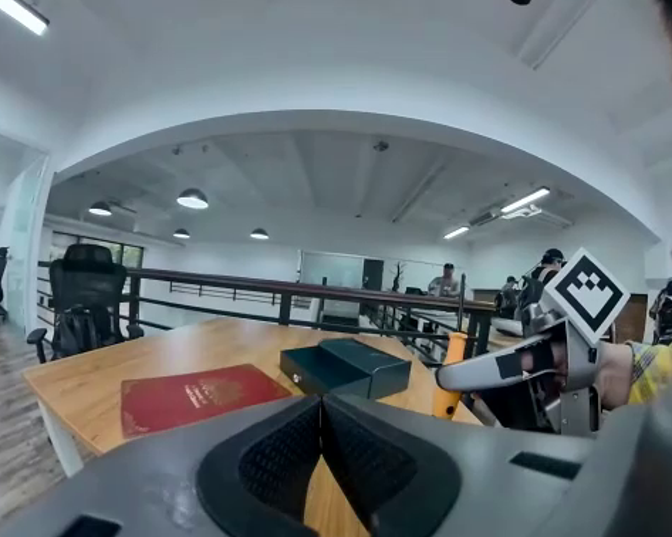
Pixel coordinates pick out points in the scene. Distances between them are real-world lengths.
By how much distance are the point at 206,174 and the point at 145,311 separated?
155.51 inches

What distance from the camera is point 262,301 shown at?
6.24 metres

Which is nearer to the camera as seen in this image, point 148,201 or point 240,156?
point 240,156

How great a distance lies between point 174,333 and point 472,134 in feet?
6.80

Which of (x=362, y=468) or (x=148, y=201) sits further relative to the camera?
(x=148, y=201)

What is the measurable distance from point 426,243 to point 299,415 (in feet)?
21.48

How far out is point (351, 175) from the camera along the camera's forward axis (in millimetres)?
4536

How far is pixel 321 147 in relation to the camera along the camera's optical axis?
3.67 meters

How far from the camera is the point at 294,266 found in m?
5.83

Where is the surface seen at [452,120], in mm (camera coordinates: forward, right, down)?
(1280, 818, -1043)

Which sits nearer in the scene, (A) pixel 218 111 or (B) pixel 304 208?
(A) pixel 218 111

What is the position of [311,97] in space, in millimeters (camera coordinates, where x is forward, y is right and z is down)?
(1302, -143, -1201)

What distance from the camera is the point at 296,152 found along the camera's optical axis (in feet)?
12.64

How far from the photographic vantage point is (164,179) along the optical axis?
12.944 feet

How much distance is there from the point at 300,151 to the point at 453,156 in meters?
2.72

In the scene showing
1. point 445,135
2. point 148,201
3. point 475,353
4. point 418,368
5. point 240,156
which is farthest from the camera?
point 148,201

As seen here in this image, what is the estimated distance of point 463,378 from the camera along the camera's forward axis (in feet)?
0.56

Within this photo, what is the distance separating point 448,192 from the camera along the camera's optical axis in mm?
4516

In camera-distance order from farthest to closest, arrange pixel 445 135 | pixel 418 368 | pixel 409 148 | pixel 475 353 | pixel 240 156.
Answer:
1. pixel 240 156
2. pixel 409 148
3. pixel 445 135
4. pixel 475 353
5. pixel 418 368

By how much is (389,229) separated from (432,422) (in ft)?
20.76

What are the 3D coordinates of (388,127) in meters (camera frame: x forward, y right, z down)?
(1.400, 0.384, -1.009)

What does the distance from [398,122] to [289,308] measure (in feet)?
4.73

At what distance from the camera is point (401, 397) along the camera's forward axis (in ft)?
1.51
